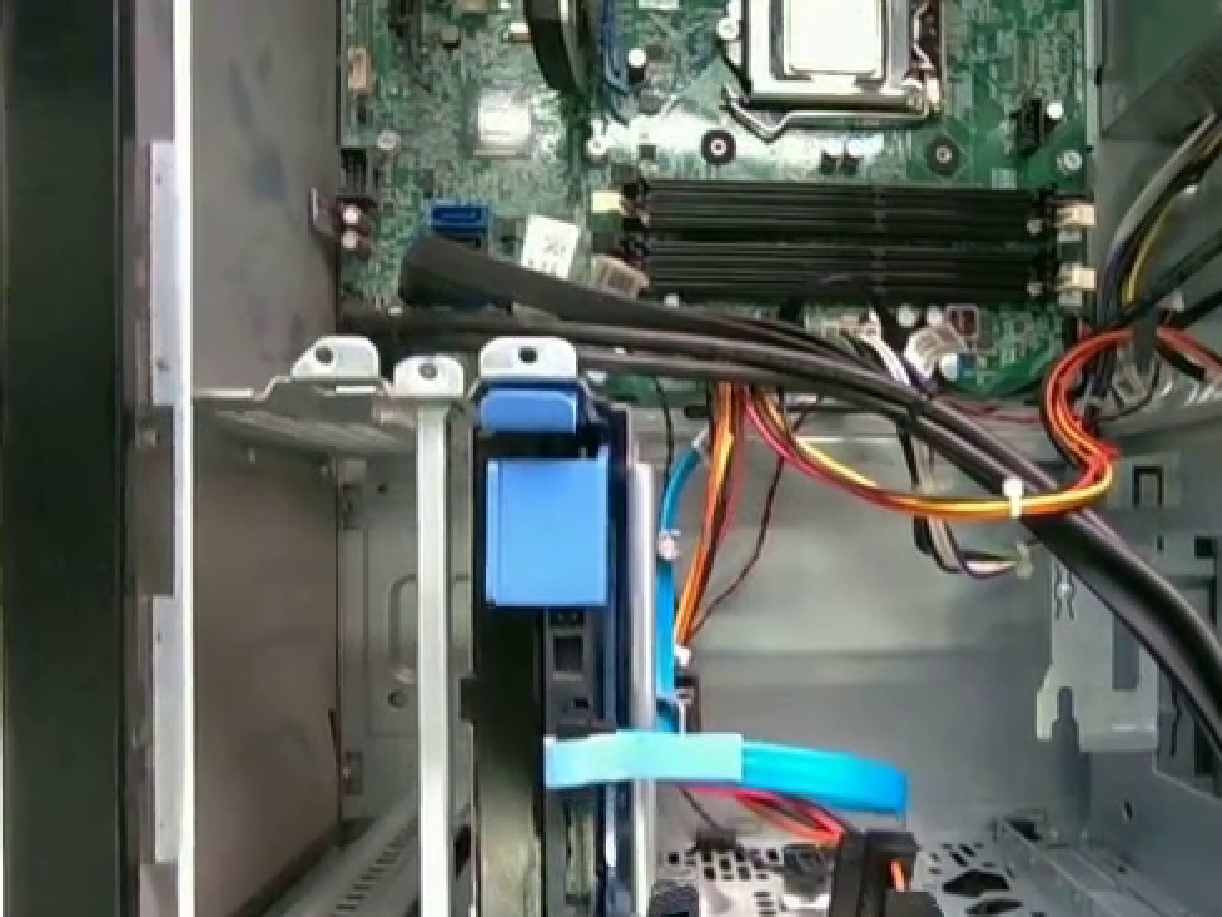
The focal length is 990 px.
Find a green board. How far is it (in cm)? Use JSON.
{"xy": [421, 101], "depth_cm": 31.7}
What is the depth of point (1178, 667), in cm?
22.8
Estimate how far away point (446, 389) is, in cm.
17.8
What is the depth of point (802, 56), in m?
0.32
